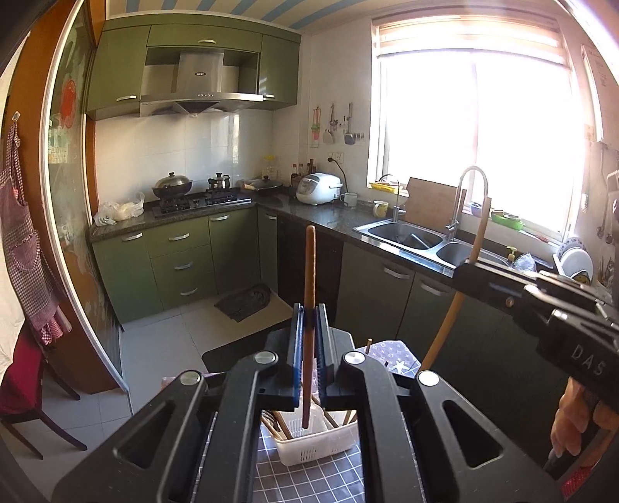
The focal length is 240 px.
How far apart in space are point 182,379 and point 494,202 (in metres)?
1.505

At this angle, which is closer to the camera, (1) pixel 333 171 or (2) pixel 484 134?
(2) pixel 484 134

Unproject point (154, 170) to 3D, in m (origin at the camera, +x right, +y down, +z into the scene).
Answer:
(-1.278, -0.694, 1.604)

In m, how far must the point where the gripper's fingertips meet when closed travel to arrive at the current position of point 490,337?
0.885

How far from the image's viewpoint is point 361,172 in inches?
64.62

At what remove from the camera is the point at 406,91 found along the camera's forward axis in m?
1.252

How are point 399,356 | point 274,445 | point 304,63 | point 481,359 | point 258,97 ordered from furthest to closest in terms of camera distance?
1. point 304,63
2. point 258,97
3. point 481,359
4. point 399,356
5. point 274,445

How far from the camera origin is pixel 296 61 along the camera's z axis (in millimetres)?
1645

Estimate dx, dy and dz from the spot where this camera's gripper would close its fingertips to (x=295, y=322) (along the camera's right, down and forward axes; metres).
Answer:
(-0.005, -0.004, -0.027)

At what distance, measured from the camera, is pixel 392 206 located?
1458 millimetres

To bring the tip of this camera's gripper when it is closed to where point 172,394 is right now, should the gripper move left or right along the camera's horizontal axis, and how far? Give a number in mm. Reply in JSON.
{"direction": "left", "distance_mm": 42}

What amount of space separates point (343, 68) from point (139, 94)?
1.535m

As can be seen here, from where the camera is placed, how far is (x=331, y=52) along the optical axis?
57.78 inches

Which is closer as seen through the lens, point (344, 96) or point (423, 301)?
point (423, 301)

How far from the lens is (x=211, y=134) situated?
1.824 metres

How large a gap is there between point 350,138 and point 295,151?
578 millimetres

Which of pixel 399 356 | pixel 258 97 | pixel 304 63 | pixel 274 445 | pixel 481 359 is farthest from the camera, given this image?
pixel 304 63

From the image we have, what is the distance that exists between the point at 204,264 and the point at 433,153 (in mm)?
1771

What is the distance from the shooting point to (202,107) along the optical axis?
1459 mm

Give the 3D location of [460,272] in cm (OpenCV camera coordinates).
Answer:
(8.7, 1.1, 11.5)

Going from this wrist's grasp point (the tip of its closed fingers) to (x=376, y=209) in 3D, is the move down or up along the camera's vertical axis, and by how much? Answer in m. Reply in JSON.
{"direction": "up", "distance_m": 0.311}

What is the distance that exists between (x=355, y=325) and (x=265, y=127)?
199.8cm

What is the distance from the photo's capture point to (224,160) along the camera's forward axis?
1986 mm

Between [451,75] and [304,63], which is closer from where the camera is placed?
[451,75]

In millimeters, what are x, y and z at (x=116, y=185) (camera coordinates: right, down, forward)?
(-1558, -555, 1420)

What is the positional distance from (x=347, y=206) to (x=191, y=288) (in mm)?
1328

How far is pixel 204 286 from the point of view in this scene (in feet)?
5.703
